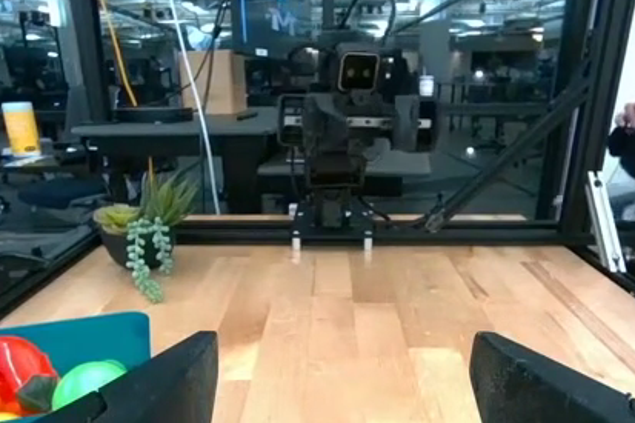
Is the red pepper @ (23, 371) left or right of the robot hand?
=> Left
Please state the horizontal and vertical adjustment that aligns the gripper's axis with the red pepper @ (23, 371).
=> Left 0.199 m / down 0.123 m
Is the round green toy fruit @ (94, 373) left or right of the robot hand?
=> Left
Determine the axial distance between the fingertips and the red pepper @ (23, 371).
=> 0.192 m
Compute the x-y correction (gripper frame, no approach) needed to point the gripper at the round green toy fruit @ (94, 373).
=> Left 0.134 m / down 0.103 m
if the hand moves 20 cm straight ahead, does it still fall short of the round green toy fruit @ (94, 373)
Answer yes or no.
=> No
